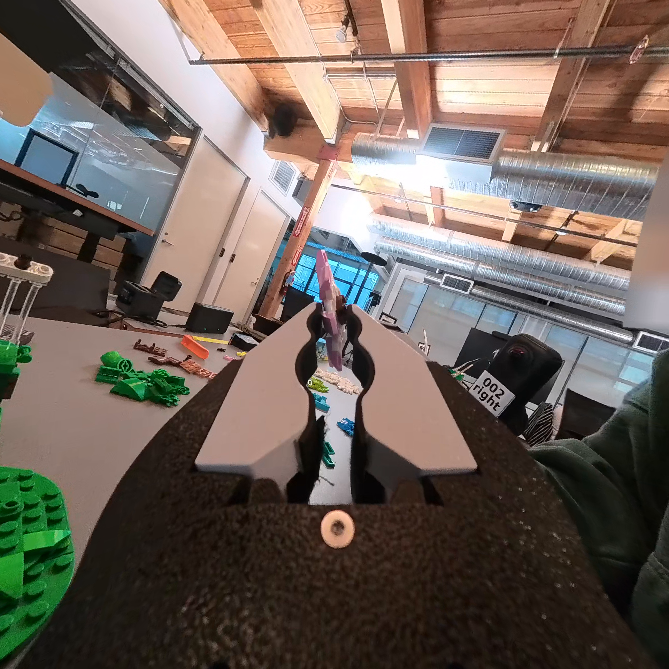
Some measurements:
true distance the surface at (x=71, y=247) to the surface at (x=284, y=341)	4.24 metres
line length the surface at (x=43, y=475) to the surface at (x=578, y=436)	2.37 metres
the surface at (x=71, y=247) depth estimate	3.08 metres
